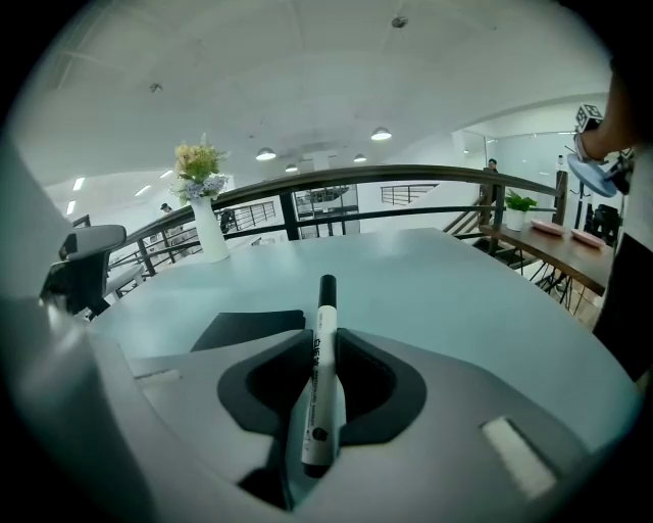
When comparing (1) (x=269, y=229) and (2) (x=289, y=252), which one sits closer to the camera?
(2) (x=289, y=252)

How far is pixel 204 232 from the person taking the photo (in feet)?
1.530

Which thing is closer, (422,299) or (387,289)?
(422,299)

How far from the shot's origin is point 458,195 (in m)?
1.944

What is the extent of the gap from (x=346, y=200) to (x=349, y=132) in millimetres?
2877

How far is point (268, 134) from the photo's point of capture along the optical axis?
11.955ft

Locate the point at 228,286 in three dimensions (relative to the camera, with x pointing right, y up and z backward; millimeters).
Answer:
(-239, -76, -328)

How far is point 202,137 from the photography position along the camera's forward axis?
14.05 inches

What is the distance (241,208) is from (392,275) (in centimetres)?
545.6

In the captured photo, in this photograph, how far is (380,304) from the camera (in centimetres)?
22.0

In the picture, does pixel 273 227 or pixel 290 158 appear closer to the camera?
pixel 273 227

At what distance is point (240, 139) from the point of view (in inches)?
134.02

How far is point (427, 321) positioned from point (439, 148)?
4606 millimetres

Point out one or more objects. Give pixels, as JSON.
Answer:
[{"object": "marker", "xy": [319, 358]}]

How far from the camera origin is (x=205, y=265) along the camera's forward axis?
0.487 m

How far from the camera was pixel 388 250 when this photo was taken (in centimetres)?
40.0

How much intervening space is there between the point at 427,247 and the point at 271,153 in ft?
14.041

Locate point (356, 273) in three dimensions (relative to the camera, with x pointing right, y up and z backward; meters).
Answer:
(0.060, -0.038, -0.317)
